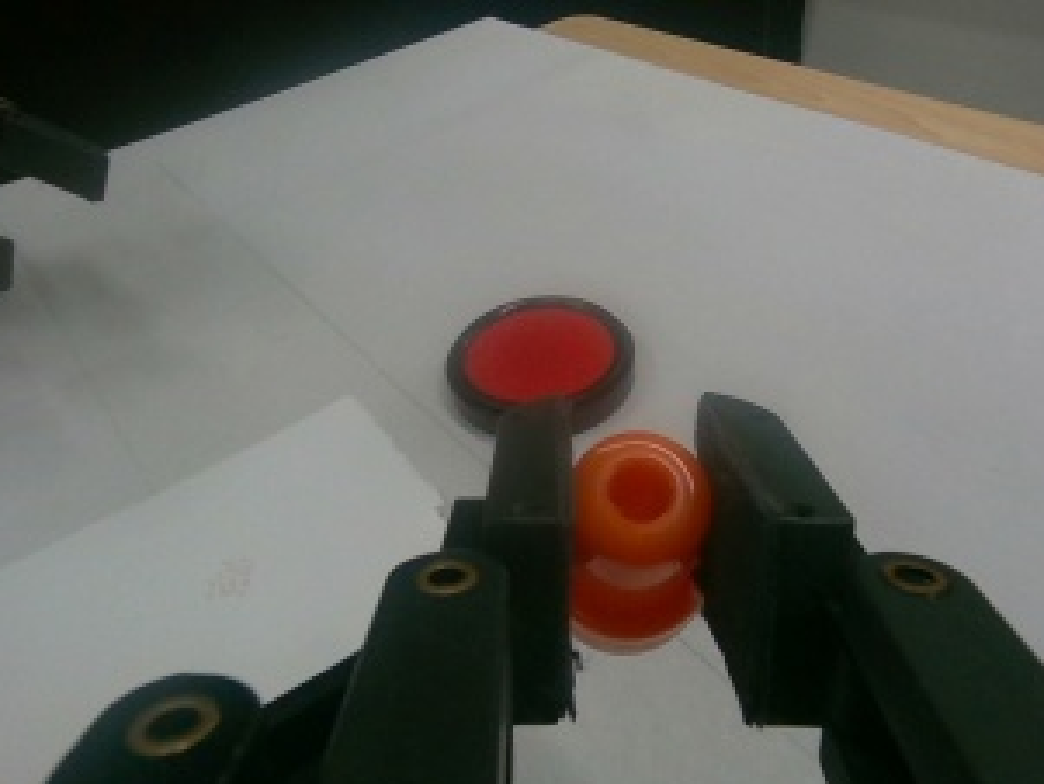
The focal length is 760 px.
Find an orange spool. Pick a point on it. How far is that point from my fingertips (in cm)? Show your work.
Where the fingertips would meet: at (627, 459), depth ≈ 11.2 cm
Orange spool: at (643, 494), depth ≈ 9.4 cm
Forward = object depth - fingertip depth = 9.4 - 11.2 = -1.8 cm
Right of the fingertips ≈ 0.1 cm
Down from the fingertips ≈ 0.3 cm
Distance = √(forward² + right² + down²) = √((-1.8)² + 0.1² + 0.3²) = 1.8 cm
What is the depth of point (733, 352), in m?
0.285
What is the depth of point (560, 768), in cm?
18.1
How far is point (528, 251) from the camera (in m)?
0.352
